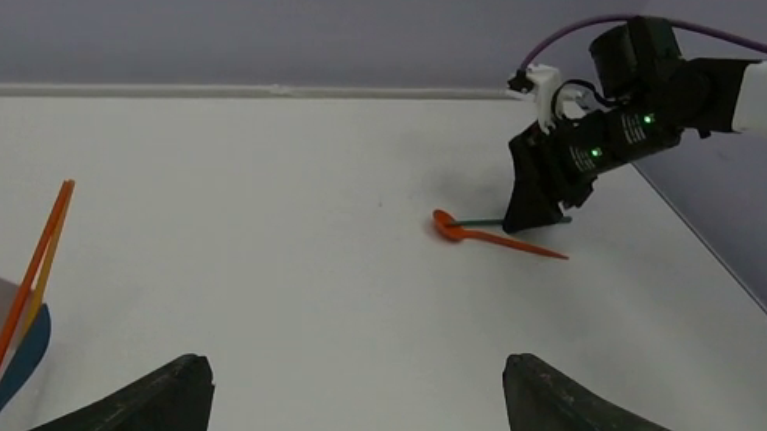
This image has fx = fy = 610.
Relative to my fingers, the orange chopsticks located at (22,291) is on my left.
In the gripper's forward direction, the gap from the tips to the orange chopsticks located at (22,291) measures 16.4 centimetres.
